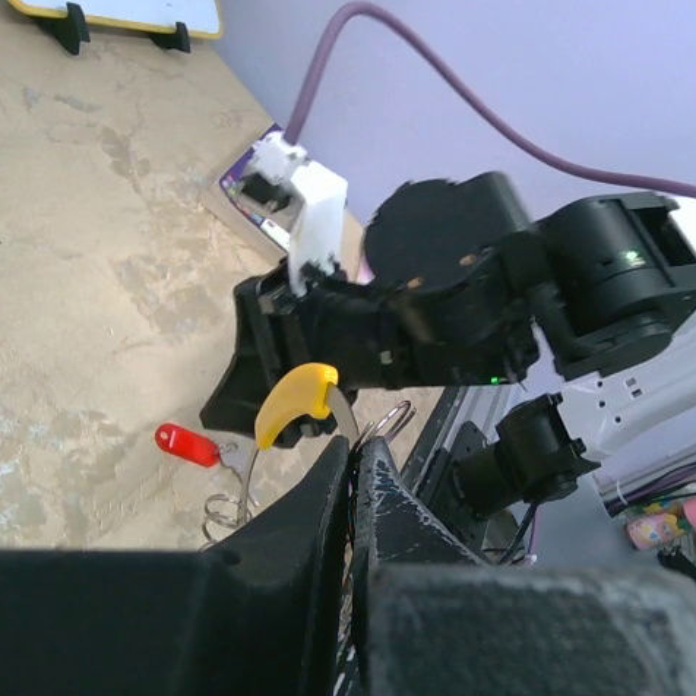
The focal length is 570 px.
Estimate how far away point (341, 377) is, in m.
0.31
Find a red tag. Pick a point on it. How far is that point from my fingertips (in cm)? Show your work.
Where the fingertips would meet: at (358, 450), depth ≈ 14.8 cm
Red tag: at (176, 440), depth ≈ 38.4 cm
Ahead = object depth − fingertip depth = 38.4 − 14.8 = 23.6 cm
Right of the fingertips ≈ -13.7 cm
Down from the fingertips ≈ 3.4 cm
Total distance = √(ahead² + right² + down²) = √(23.6² + (-13.7)² + 3.4²) = 27.5 cm
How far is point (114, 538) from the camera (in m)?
0.33
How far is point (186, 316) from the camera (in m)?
0.46
